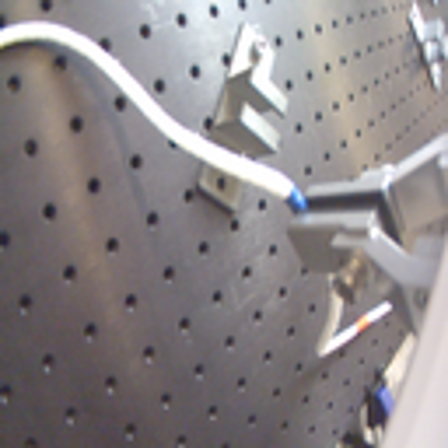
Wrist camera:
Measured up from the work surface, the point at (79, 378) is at 0.0 cm.
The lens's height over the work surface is 17.8 cm.
